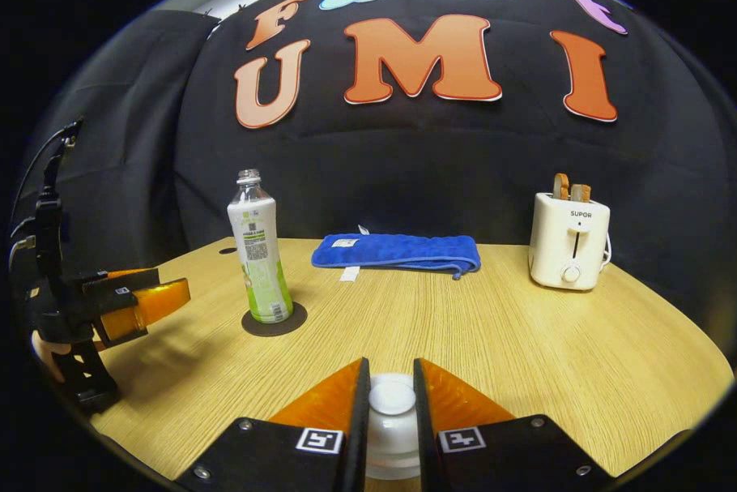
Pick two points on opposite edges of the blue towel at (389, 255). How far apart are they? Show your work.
Real span: about 36.3 cm
Endpoints: (313, 254), (479, 258)
Span in the image = sqrt((479 - 313)^2 + (258 - 254)^2) = 166 px
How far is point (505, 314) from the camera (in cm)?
34.1
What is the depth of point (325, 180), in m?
0.662
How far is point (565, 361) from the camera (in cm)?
21.5
